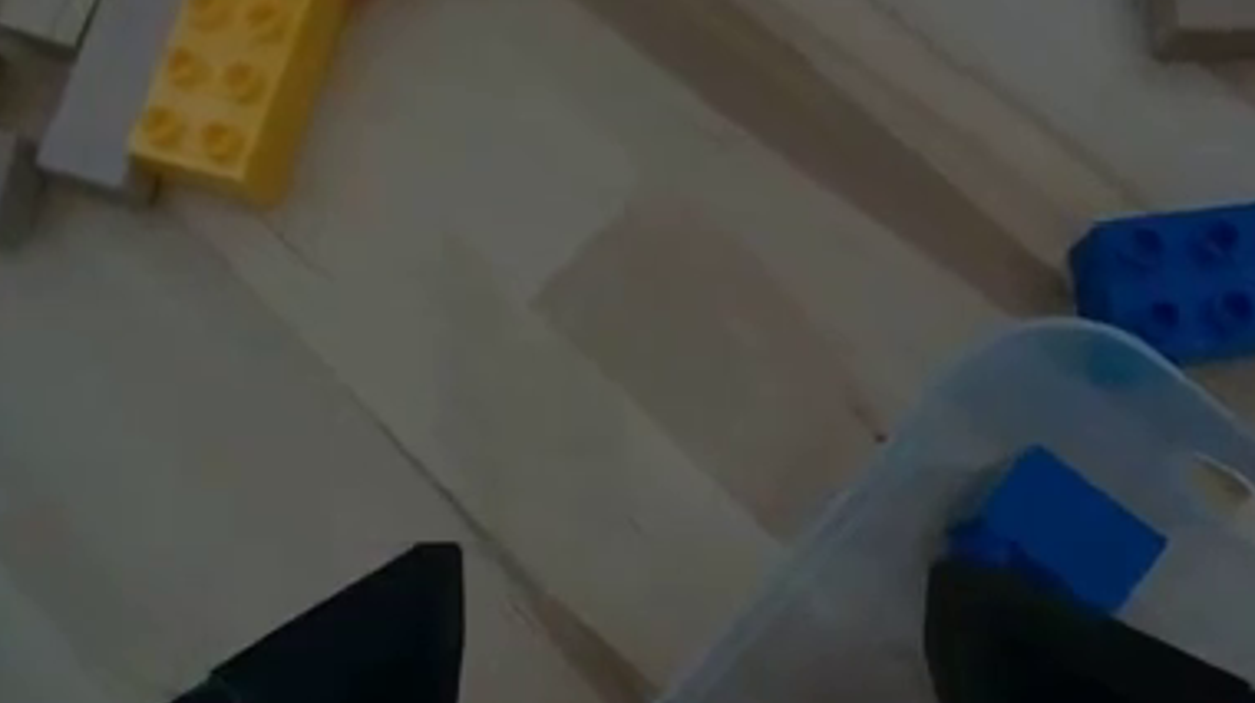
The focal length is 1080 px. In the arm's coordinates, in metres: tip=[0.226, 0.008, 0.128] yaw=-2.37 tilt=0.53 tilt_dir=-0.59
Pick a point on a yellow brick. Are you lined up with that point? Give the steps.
Yellow brick: pixel (262, 11)
Spot straight below the gripper: (725, 574)
Error right in the picture: about -0.111 m
Error up in the picture: about 0.136 m
Picture right, in the arm's axes = (cos(yaw), sin(yaw)) = (cos(-2.37), sin(-2.37)) = (-0.717, -0.697)
Picture up, in the arm's axes = (-sin(yaw), cos(yaw)) = (0.697, -0.717)
Move = error right * picture right + error up * picture up = -0.111 * (-0.717, -0.697) + 0.136 * (0.697, -0.717) = (0.174, -0.020) m
Target = tip + move = (0.226, 0.008) + (0.174, -0.020) = (0.400, -0.012) m
Distance to move = sqrt(0.174^2 + (-0.020)^2) = 0.175 m
Lined up (within 0.02 m)? 0.175 >= 0.02, so no
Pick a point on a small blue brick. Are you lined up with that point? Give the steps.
Small blue brick: pixel (1253, 278)
Spot straight below the gripper: (725, 574)
Error right in the picture: about 0.115 m
Error up in the picture: about 0.064 m
Picture right, in the arm's axes = (cos(yaw), sin(yaw)) = (cos(-2.37), sin(-2.37)) = (-0.717, -0.697)
Picture up, in the arm's axes = (-sin(yaw), cos(yaw)) = (0.697, -0.717)
Move = error right * picture right + error up * picture up = 0.115 * (-0.717, -0.697) + 0.064 * (0.697, -0.717) = (-0.038, -0.126) m
Target = tip + move = (0.226, 0.008) + (-0.038, -0.126) = (0.188, -0.118) m
Distance to move = sqrt((-0.038)^2 + (-0.126)^2) = 0.132 m
Lined up (within 0.02 m)? 0.132 >= 0.02, so no
